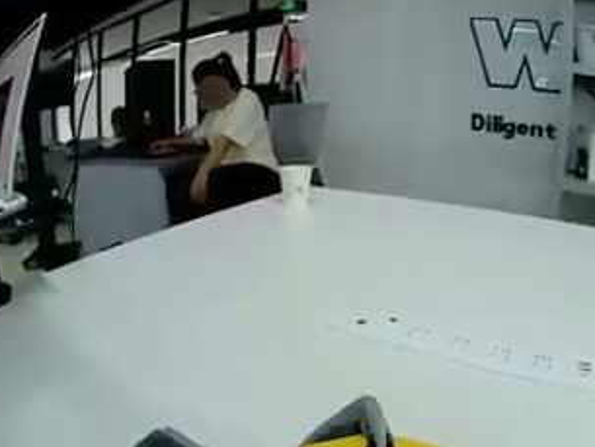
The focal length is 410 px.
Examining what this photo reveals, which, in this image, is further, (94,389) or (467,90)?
(467,90)

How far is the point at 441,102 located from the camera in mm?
2384

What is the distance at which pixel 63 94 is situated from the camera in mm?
2675

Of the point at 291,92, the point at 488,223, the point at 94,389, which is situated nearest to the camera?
the point at 94,389

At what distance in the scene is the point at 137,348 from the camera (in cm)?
36.9

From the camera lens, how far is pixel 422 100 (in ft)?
8.000

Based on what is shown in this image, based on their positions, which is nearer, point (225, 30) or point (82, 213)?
point (82, 213)

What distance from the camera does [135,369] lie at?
335 mm

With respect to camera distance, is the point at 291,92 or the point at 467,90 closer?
the point at 467,90

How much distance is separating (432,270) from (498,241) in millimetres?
201

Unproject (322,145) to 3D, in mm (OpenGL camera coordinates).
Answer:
(163, 526, -2747)

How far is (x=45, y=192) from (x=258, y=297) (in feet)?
1.407

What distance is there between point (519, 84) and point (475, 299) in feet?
7.220

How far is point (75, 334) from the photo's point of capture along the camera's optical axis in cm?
38.9

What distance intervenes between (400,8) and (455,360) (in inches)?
98.53

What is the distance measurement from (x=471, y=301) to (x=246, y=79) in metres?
3.734

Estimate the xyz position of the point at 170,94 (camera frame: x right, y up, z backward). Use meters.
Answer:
(-0.869, 0.857, -2.585)

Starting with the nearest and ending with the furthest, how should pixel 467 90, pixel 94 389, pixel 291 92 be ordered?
pixel 94 389 < pixel 467 90 < pixel 291 92

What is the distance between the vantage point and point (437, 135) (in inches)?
96.40

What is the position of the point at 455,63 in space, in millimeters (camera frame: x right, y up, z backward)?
(937, 1009, -2281)

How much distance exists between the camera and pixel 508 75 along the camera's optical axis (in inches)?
83.92

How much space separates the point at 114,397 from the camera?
296 millimetres

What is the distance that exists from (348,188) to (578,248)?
218.8 centimetres
